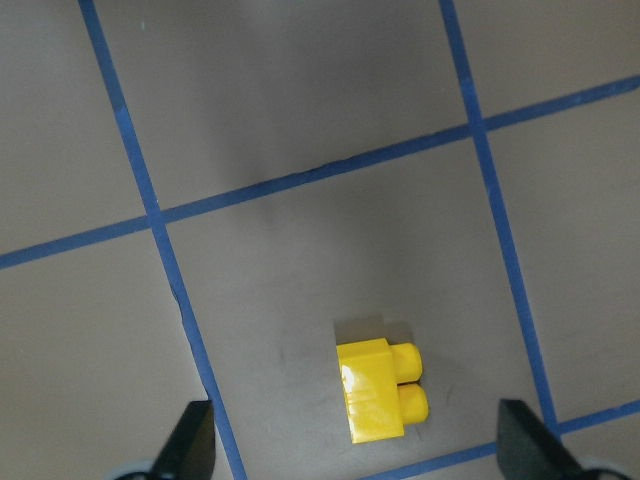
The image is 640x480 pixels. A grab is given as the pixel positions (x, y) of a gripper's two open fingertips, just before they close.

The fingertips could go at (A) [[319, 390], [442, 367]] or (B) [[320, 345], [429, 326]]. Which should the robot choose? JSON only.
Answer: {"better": "A", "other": "slips"}

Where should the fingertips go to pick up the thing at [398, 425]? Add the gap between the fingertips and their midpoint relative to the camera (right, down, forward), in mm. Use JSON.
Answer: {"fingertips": [[327, 387], [435, 370]], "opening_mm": 74, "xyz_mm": [39, 95, 315]}

